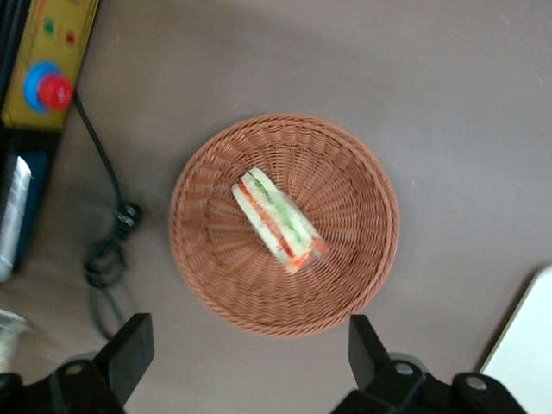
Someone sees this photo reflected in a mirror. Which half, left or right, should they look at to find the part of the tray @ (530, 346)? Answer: Left
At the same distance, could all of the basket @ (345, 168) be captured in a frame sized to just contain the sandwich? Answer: No
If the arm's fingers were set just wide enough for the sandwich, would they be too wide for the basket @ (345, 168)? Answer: No
